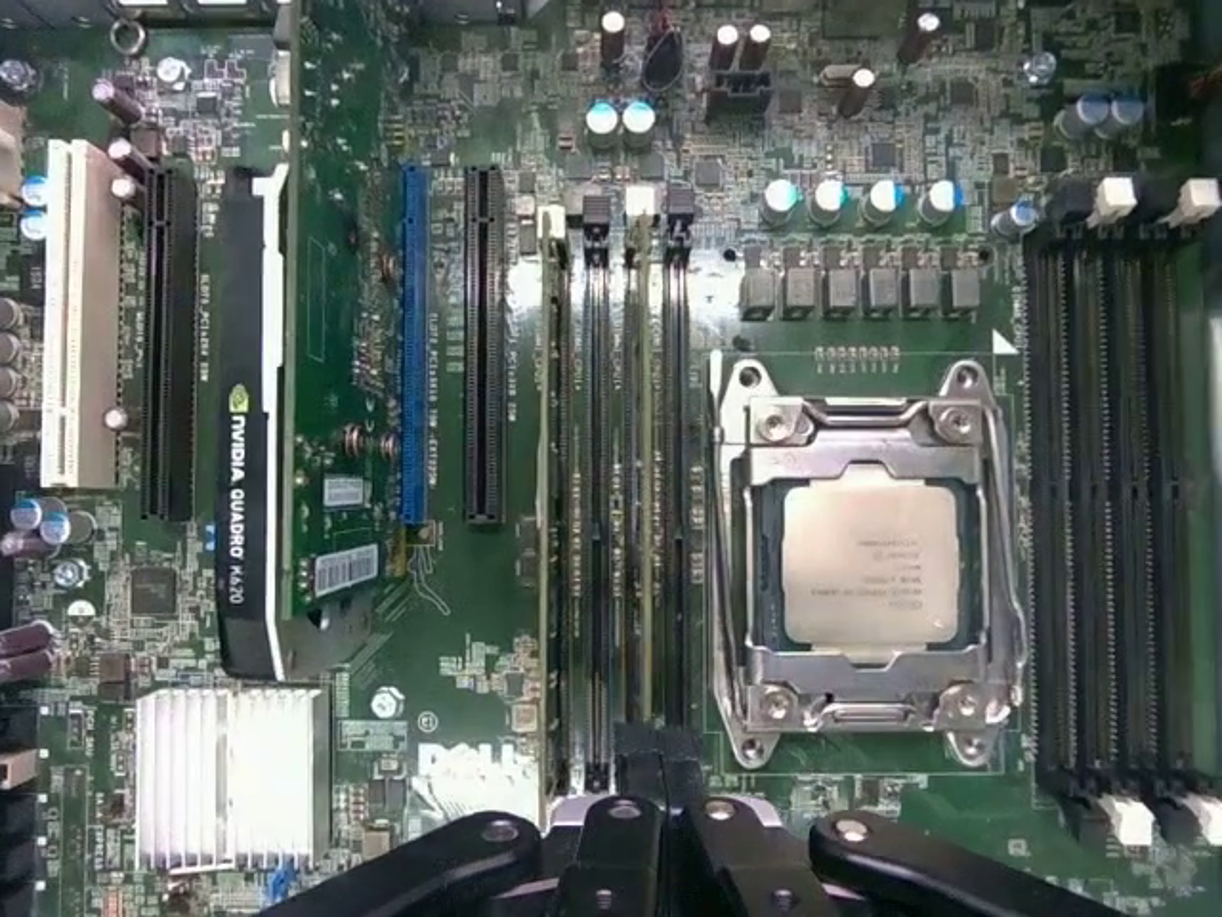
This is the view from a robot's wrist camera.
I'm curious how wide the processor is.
0.04 m
